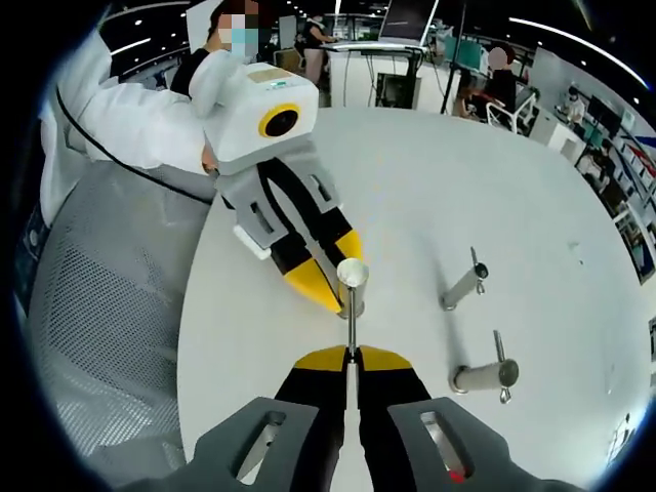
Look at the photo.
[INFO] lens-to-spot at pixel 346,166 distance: 295 millimeters
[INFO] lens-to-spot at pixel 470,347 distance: 156 millimeters
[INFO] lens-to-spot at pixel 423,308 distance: 181 millimeters
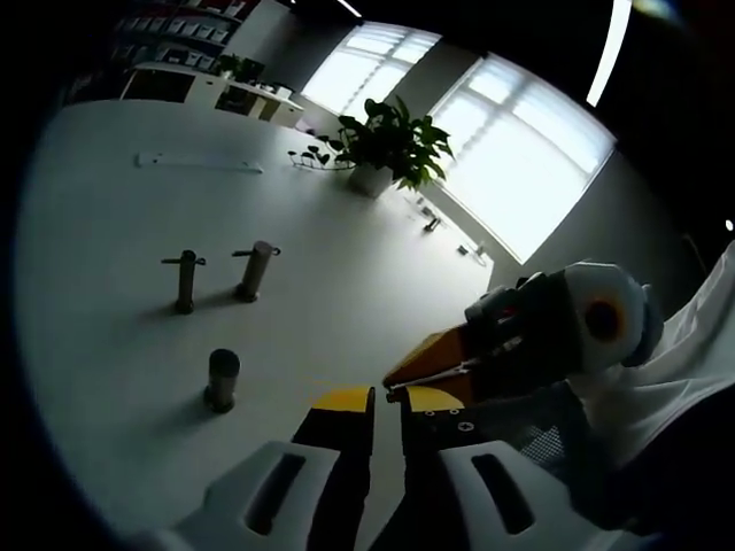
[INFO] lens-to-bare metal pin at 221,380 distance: 110 millimeters
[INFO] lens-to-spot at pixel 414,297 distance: 471 millimeters
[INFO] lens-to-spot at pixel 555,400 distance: 200 millimeters
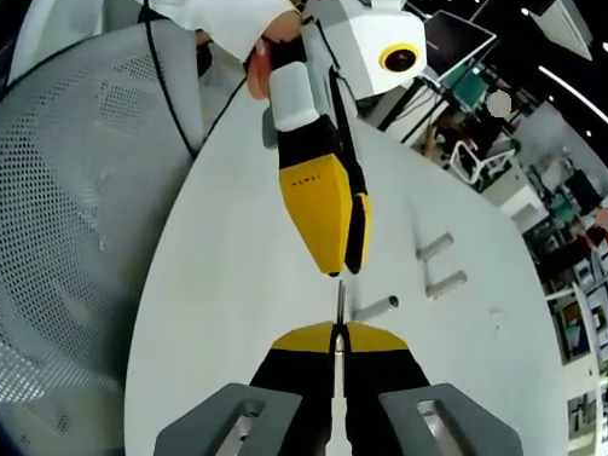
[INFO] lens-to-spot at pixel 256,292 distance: 240 millimeters
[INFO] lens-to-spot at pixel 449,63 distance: 504 millimeters
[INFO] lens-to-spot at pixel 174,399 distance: 152 millimeters
